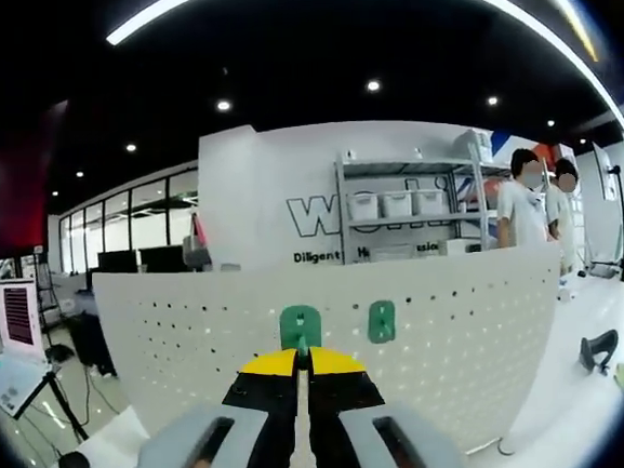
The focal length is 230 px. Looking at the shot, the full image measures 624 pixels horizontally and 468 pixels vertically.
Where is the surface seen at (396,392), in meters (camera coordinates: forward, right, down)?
(0.195, 0.095, 0.174)

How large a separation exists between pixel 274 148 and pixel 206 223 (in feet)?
4.030

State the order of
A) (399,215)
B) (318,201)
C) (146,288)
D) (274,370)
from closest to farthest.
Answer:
1. (274,370)
2. (146,288)
3. (399,215)
4. (318,201)

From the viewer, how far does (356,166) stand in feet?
6.882

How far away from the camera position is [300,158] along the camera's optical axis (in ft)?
8.702

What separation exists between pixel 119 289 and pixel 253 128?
113.85 inches

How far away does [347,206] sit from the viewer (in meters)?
2.104

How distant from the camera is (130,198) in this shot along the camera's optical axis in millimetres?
3384

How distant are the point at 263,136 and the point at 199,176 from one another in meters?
0.950

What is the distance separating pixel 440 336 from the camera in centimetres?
19.2

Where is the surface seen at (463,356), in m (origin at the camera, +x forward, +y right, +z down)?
(0.189, 0.173, 0.135)

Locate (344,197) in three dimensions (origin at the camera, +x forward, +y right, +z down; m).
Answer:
(2.015, 0.290, -0.329)

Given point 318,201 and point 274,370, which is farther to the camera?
point 318,201

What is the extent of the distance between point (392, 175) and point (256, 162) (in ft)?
5.332

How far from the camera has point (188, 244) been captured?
2.351 m

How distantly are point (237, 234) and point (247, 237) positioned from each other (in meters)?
0.122

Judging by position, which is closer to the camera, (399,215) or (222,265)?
(399,215)

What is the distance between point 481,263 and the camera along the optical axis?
188 mm

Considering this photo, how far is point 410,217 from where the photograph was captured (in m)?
1.986

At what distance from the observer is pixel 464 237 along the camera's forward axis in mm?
2423

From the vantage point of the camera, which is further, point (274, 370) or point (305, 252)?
point (305, 252)

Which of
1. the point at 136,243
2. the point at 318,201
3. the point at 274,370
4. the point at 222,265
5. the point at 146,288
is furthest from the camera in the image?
the point at 136,243

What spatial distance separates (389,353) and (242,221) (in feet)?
8.039
